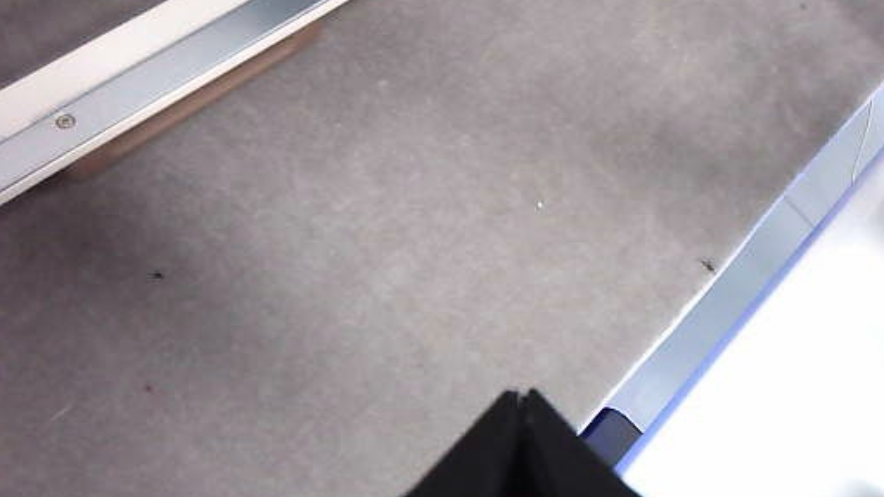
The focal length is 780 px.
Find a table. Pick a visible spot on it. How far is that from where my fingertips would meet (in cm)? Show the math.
Where the fingertips would meet: at (519, 416), depth ≈ 13.3 cm
Table: at (386, 239), depth ≈ 37.7 cm
Forward = object depth - fingertip depth = 37.7 - 13.3 = 24.4 cm
Right of the fingertips ≈ -6.4 cm
Down from the fingertips ≈ -3.5 cm
Distance = sqrt(forward^2 + right^2 + down^2) = sqrt(24.4^2 + (-6.4)^2 + (-3.5)^2) = 25.5 cm
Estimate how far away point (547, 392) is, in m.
0.38
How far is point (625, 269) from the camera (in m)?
0.41
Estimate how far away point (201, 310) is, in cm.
34.3
